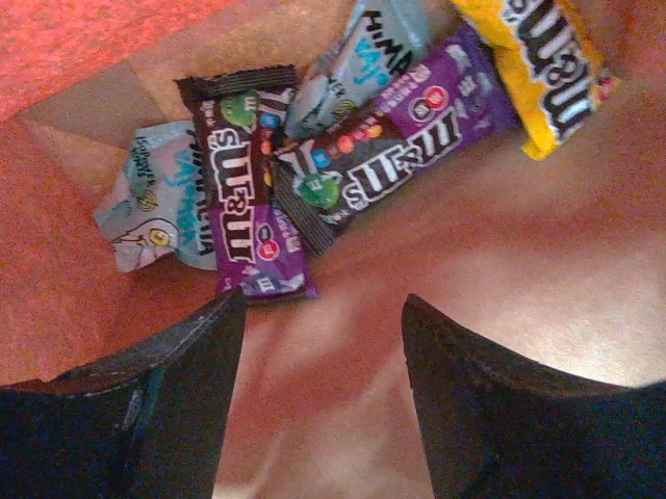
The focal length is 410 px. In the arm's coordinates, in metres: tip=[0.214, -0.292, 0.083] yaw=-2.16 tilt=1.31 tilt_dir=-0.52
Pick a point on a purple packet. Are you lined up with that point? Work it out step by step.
Purple packet: pixel (239, 108)
Where the gripper would land if lowered vertically: (359, 343)
Error right in the image ≈ -0.045 m
Error up in the image ≈ 0.108 m
Image right, in the arm's axes = (cos(yaw), sin(yaw)) = (cos(-2.16), sin(-2.16)) = (-0.556, -0.831)
Image up, in the arm's axes = (-sin(yaw), cos(yaw)) = (0.831, -0.556)
Move = error right × image right + error up × image up = -0.045 × (-0.556, -0.831) + 0.108 × (0.831, -0.556) = (0.115, -0.023) m
New position = tip + move = (0.214, -0.292) + (0.115, -0.023) = (0.329, -0.315) m
Length of the move = √(0.115² + (-0.023)²) = 0.117 m
Lined up (within 0.02 m)? 0.117 ≥ 0.02, so no
